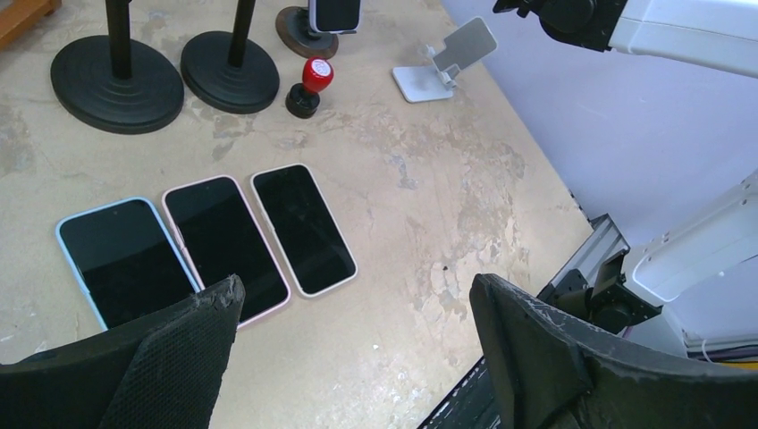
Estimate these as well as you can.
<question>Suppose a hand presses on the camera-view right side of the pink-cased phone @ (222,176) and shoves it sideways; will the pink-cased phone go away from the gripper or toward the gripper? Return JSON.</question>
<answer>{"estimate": "away from the gripper"}</answer>
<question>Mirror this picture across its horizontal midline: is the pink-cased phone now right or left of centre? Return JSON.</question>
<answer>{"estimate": "left"}</answer>
